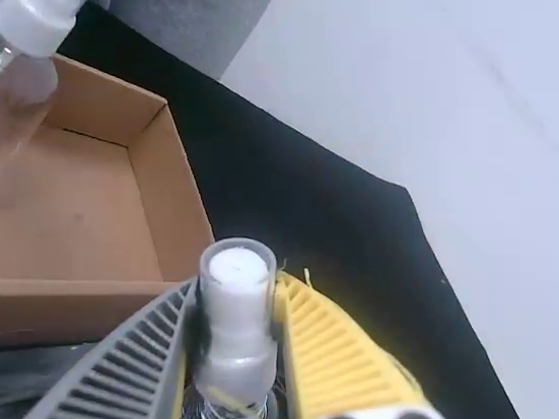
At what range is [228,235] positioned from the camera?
370 mm

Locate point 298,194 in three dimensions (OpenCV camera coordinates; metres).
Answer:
(0.021, -0.016, 0.501)

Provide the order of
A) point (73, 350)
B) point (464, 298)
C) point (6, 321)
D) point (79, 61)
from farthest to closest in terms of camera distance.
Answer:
1. point (464, 298)
2. point (79, 61)
3. point (73, 350)
4. point (6, 321)

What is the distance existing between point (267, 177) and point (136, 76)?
0.511 ft

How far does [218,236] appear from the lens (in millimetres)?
358

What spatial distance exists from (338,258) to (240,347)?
36.1 cm

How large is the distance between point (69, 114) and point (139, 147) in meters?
0.054

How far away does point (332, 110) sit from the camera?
852 mm

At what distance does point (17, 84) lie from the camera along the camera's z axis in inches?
7.32

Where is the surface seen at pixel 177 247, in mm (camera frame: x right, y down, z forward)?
(-66, 24, 295)

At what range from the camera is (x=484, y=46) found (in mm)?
707

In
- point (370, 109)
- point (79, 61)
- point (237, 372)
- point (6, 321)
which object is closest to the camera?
point (237, 372)

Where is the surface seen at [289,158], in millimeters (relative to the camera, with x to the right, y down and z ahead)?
(12, -59, 536)

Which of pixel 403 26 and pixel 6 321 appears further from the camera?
pixel 403 26

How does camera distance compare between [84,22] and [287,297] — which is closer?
[287,297]

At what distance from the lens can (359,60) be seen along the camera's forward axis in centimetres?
82.3

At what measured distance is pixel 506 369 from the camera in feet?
2.086

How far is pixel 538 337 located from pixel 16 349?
629 mm

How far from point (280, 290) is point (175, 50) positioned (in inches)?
16.16

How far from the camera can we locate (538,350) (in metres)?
0.618

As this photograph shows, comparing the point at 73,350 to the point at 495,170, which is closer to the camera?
the point at 73,350

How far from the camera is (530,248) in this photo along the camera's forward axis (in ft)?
2.095

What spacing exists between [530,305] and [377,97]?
1.308ft
